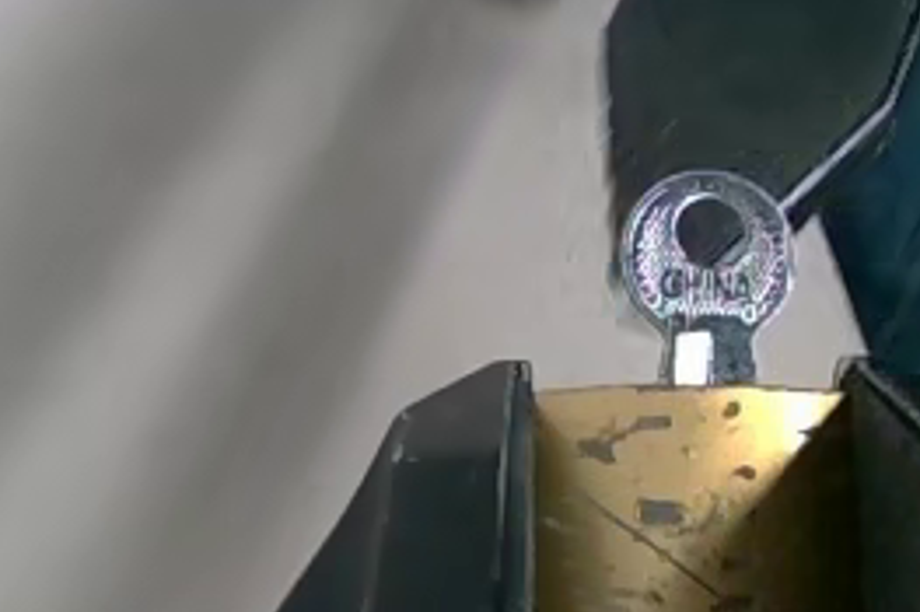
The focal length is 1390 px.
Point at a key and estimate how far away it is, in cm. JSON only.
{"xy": [704, 309], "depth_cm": 10.6}
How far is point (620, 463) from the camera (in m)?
0.091
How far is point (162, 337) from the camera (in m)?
0.211
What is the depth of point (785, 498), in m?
0.090
